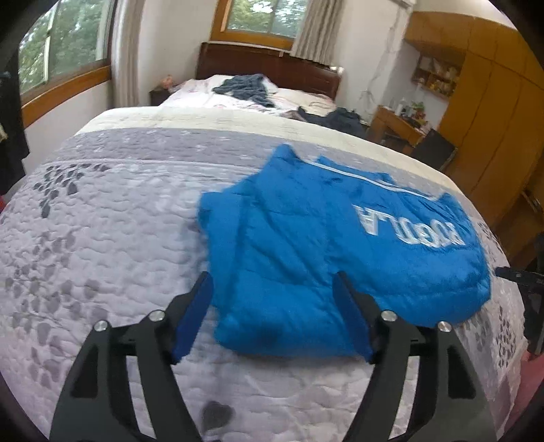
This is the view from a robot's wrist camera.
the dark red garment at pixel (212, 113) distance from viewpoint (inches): not in the image
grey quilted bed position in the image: (102, 238)
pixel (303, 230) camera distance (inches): 7.2
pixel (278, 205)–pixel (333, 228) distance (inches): 2.2
